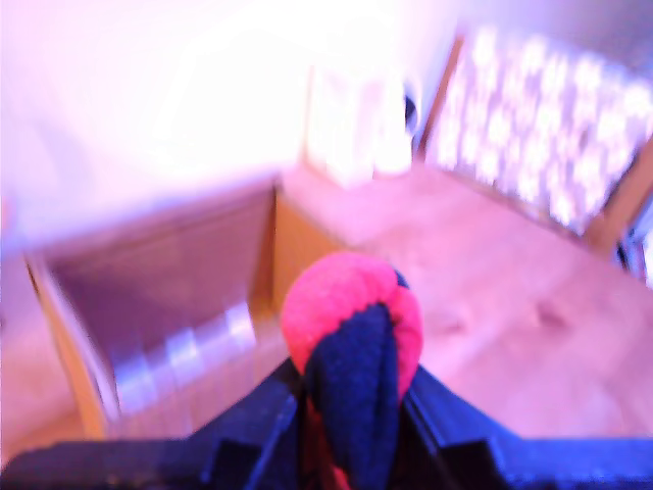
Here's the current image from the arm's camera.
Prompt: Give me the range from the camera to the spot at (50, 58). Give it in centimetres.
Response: 40

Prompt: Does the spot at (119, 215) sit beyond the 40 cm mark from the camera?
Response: yes

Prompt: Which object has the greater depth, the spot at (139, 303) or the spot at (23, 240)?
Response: spot at (23, 240)

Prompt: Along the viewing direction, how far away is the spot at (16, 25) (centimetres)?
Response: 37

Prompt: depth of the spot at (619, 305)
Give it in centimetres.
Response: 51

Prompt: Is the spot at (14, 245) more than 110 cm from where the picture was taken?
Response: no

